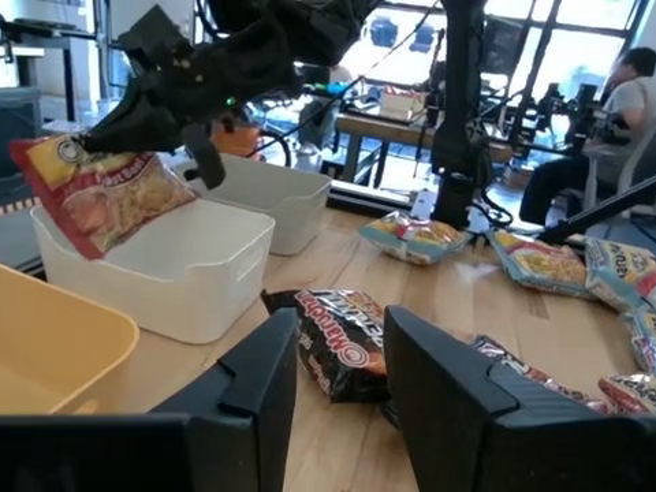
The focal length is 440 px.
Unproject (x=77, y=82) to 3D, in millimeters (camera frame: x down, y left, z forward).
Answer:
(-1286, 1973, 3340)

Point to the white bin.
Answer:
(171, 267)

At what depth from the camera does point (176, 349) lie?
14.50 inches

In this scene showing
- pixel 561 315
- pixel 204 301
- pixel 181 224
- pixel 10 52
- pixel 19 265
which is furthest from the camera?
pixel 10 52

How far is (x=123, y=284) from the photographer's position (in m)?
0.36

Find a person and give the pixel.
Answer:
[622, 94]

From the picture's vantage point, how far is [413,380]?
0.09 meters

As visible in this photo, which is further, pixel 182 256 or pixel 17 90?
pixel 17 90

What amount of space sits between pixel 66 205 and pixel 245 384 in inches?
14.47

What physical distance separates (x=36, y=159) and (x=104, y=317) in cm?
17.9

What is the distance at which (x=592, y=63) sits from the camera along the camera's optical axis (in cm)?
390.9

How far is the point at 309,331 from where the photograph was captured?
13.99 inches

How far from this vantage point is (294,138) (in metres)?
3.45

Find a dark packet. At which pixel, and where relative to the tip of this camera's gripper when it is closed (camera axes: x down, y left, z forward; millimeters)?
[334,340], offset (51, -1, 225)

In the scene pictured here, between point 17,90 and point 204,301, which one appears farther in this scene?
point 17,90

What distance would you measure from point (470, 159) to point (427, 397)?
2.169 ft

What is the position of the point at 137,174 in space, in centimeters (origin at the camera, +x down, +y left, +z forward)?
(-6.8, 18.0, 40.5)

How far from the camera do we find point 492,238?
26.64 inches

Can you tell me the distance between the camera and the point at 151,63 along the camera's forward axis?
0.39 meters

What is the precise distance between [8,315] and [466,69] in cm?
61.1
